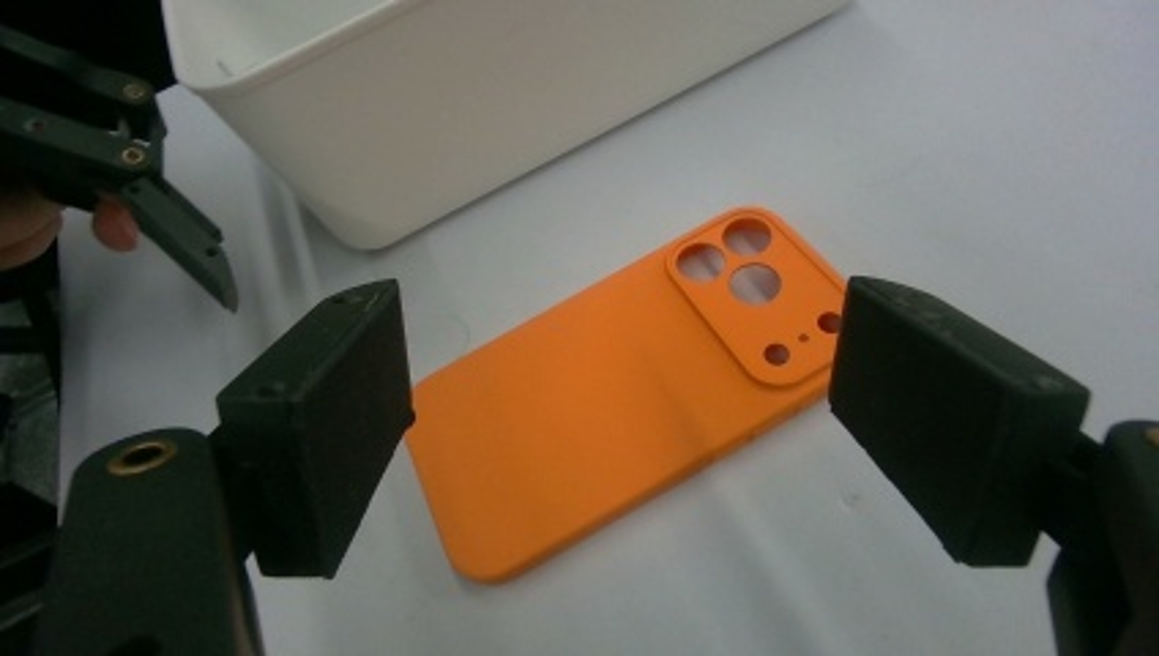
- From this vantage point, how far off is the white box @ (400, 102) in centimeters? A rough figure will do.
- 21 centimeters
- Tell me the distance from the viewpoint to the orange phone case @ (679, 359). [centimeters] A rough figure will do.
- 19 centimeters
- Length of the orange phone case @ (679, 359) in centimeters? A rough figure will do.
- 15 centimeters
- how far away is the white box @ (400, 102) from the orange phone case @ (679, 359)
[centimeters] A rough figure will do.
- 13 centimeters
